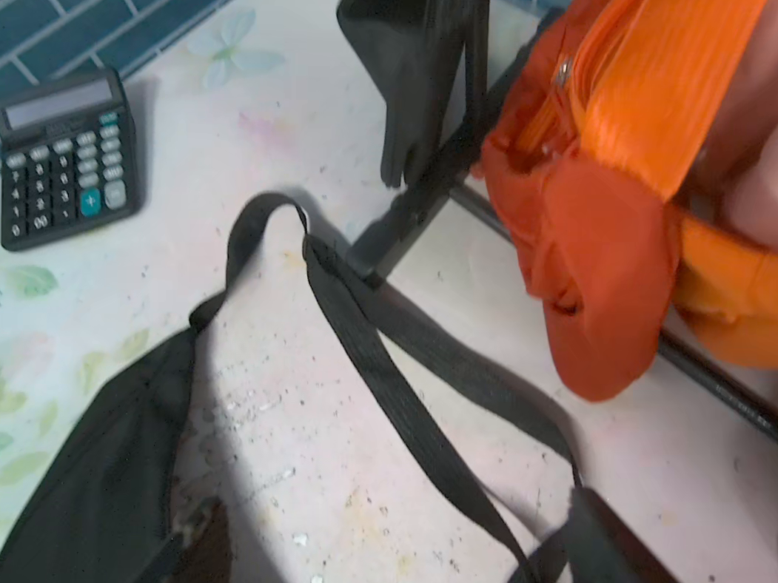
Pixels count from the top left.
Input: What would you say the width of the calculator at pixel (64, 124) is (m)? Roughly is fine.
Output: 0.12 m.
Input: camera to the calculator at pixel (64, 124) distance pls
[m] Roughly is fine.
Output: 0.46 m.
